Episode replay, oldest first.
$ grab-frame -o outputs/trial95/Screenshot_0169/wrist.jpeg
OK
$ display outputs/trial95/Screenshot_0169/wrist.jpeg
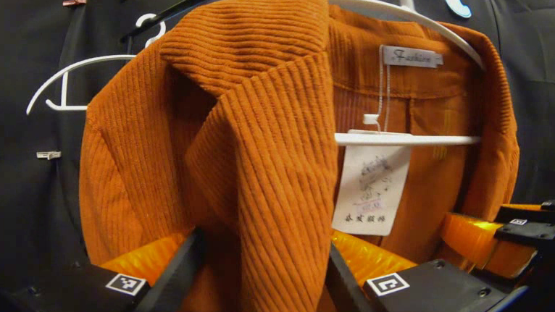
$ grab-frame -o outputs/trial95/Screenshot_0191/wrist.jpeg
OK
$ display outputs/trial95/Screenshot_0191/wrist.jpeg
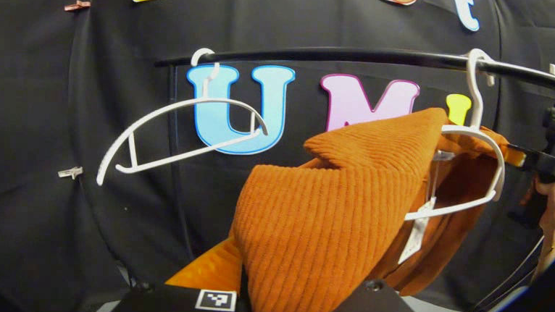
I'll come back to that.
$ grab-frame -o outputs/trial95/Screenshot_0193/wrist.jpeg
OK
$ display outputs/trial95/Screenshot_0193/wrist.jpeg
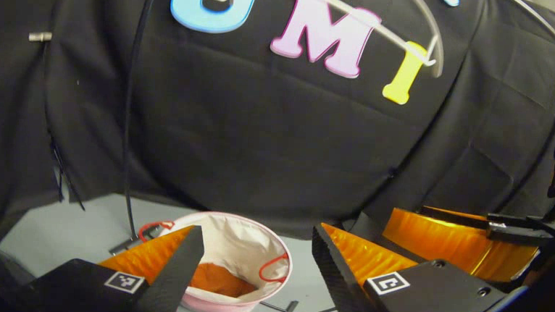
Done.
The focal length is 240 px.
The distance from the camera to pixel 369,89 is 82.2 centimeters.
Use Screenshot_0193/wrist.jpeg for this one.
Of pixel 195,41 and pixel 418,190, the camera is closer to pixel 195,41.
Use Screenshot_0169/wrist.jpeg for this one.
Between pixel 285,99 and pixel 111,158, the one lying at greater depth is pixel 111,158.
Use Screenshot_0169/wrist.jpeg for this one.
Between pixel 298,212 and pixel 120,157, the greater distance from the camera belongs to pixel 120,157.
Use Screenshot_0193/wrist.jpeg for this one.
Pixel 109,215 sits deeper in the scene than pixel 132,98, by 26.1 centimeters.
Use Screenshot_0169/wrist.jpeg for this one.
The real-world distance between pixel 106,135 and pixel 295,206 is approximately 10.7 centimeters.
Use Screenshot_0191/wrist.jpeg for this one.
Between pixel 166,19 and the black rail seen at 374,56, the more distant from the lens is pixel 166,19.
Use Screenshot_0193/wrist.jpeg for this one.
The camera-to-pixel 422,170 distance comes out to 99.4 centimeters.
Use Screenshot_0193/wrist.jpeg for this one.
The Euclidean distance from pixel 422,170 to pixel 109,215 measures 167.1 centimeters.
